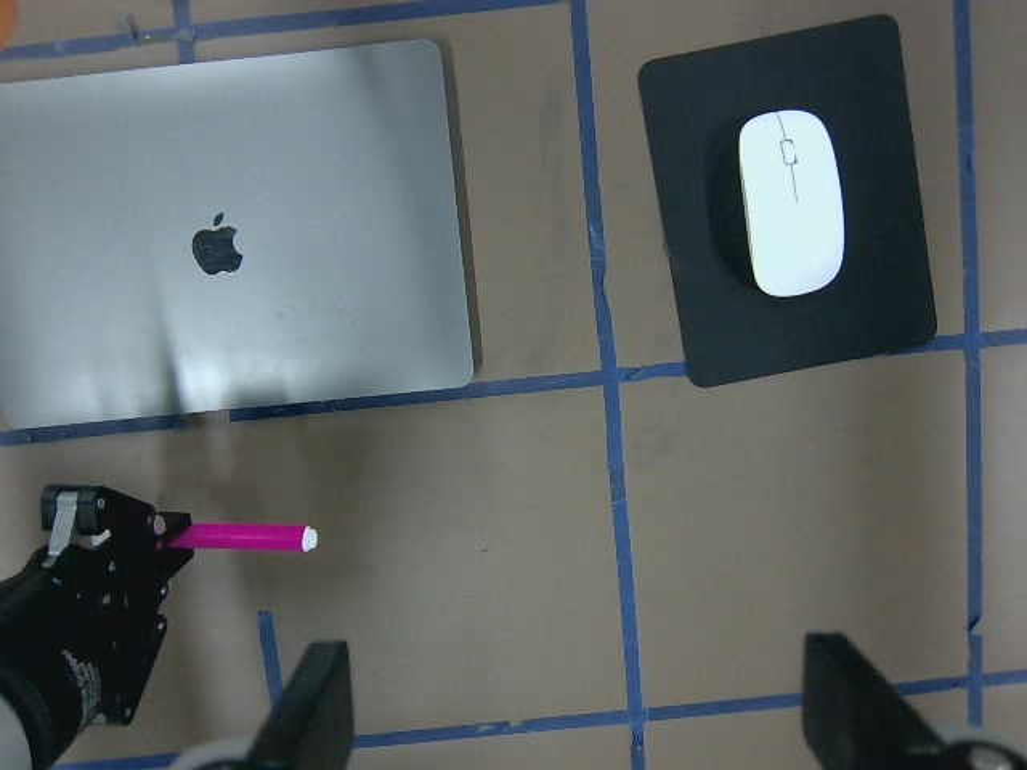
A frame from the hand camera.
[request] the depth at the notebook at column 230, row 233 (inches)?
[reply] around 18.6 inches
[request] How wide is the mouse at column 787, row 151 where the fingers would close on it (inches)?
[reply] around 2.3 inches
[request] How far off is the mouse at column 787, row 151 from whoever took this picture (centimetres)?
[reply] around 45.3 centimetres
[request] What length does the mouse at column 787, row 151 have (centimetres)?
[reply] around 11.3 centimetres
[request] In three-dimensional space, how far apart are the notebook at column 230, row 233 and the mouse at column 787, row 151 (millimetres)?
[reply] around 349 millimetres
